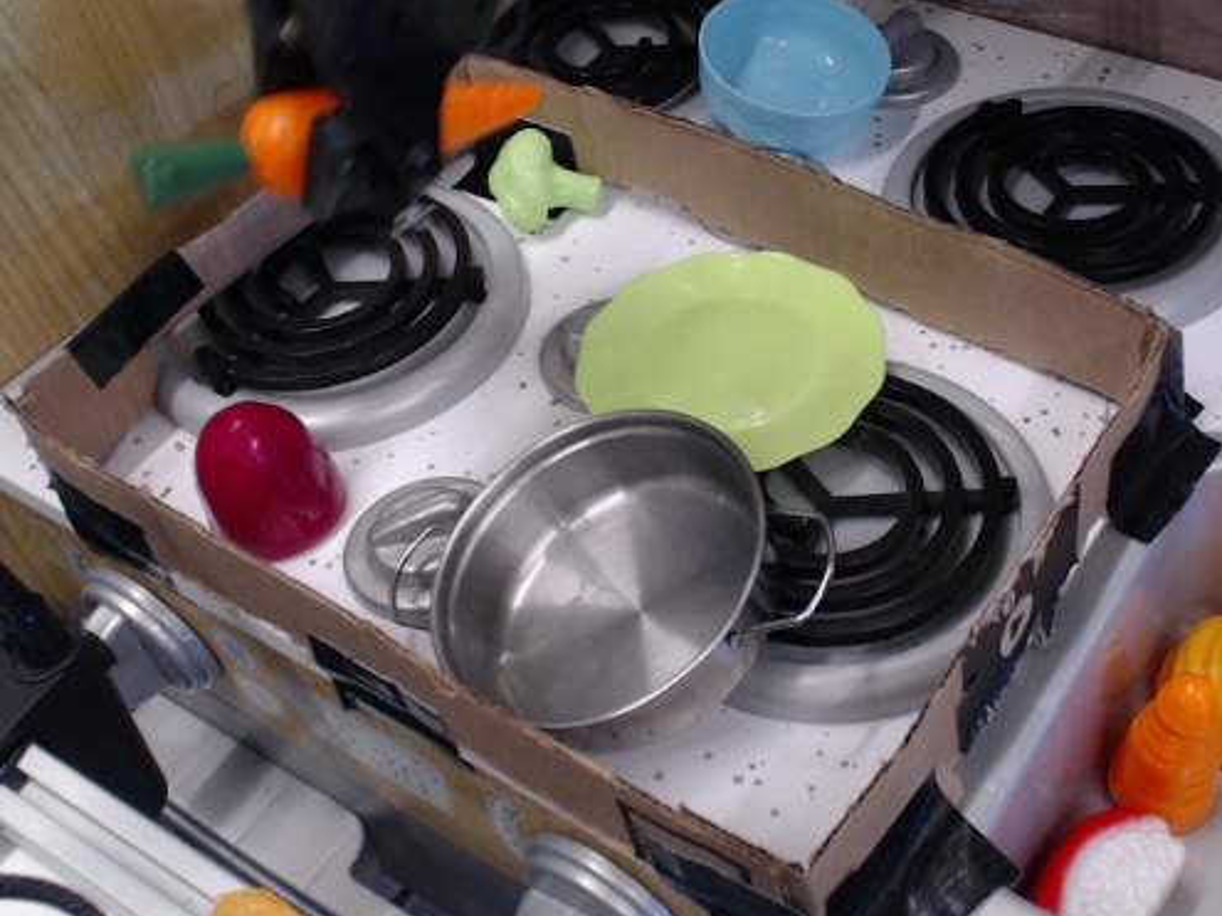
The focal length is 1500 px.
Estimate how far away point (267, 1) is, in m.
0.41
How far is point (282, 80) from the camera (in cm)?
44.0
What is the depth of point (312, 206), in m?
0.43
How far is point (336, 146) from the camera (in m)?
0.40
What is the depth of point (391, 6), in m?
0.38
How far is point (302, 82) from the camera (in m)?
0.45
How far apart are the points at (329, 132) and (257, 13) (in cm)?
4.8
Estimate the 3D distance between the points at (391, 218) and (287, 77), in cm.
7.2
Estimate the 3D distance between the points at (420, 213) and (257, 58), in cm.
7.8
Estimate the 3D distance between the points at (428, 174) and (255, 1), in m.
0.08
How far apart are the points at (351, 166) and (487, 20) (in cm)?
5.4
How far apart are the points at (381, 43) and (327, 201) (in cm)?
5.4
